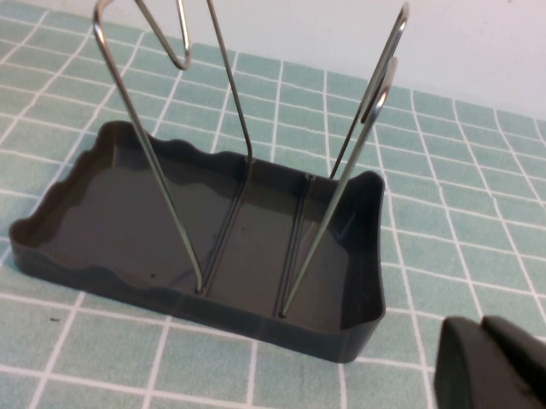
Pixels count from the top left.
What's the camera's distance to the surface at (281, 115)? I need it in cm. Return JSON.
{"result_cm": 53}
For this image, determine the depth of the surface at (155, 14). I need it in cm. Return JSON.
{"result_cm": 58}
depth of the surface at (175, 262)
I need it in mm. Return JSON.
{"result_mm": 339}
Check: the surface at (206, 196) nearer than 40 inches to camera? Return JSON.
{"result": true}
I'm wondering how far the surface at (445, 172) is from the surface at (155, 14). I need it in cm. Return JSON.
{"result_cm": 36}
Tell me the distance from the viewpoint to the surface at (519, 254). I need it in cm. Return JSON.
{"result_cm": 45}
